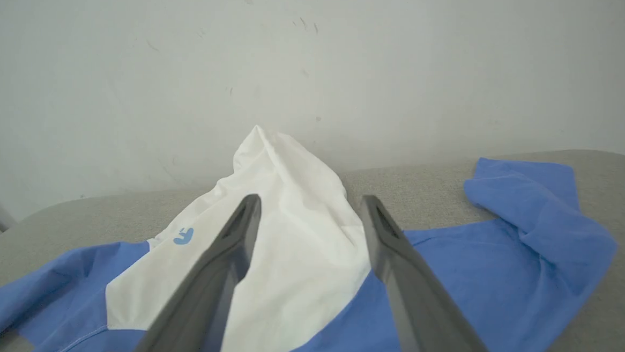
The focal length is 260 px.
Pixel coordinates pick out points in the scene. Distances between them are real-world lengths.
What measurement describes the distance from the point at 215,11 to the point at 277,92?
16.0 cm

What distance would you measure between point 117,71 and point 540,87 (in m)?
0.756

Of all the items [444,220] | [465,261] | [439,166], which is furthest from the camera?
[439,166]

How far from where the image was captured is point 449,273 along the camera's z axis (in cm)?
21.2

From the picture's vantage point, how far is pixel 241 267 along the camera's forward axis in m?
0.085

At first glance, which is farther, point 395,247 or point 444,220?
point 444,220

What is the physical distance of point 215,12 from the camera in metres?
0.416

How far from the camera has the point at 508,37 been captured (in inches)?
14.94

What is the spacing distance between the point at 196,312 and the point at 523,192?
0.965 ft

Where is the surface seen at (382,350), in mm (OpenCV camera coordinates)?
(45, 113, 172)

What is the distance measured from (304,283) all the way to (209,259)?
0.160m

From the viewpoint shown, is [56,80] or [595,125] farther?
[56,80]

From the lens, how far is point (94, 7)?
434 mm

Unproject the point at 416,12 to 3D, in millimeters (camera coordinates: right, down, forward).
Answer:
(153, -241, 379)

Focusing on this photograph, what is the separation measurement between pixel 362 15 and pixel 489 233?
1.123 feet

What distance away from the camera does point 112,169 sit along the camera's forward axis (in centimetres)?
65.5

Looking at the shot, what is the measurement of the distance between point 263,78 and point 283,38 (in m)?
0.078

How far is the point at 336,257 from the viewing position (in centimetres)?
23.8

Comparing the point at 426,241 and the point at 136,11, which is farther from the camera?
the point at 136,11

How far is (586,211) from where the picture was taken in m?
0.249

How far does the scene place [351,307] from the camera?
0.196 m

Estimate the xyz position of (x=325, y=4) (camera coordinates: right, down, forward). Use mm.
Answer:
(20, -259, 389)

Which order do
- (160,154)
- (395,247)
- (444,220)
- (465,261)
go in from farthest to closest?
(160,154) → (444,220) → (465,261) → (395,247)
